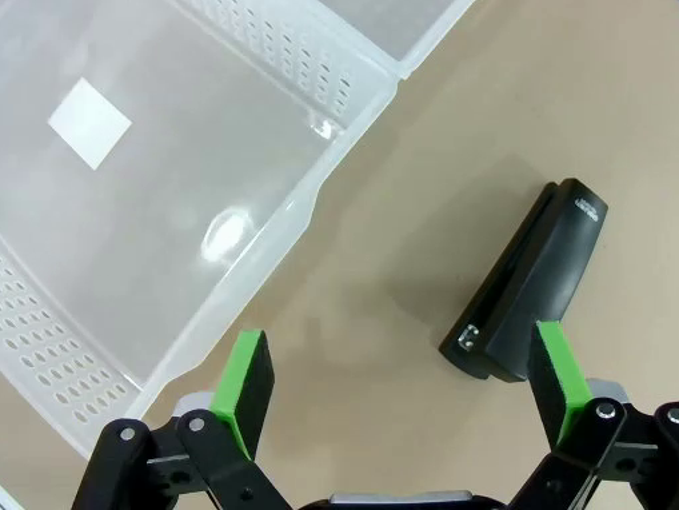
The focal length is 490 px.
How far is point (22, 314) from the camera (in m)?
0.193
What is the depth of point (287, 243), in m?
0.185
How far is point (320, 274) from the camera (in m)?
0.254
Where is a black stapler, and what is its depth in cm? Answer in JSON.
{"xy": [530, 286], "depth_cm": 22.5}
